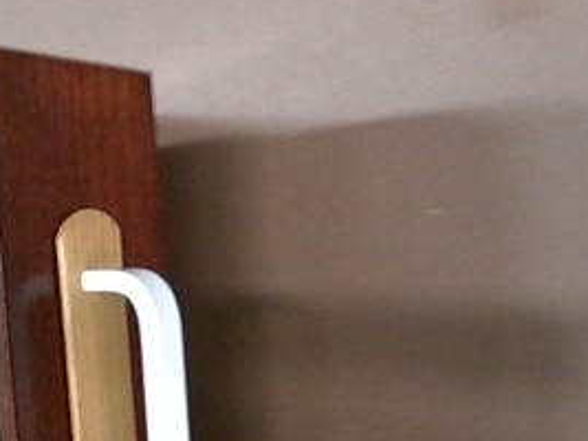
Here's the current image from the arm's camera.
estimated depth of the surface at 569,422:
35.4 centimetres
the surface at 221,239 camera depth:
44.1 centimetres
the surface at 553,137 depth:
35.5 centimetres
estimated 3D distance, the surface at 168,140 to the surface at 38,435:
24.2 centimetres
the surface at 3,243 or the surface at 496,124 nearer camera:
The surface at 3,243
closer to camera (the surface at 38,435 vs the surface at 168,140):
The surface at 38,435
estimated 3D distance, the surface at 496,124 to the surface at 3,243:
21.2 centimetres
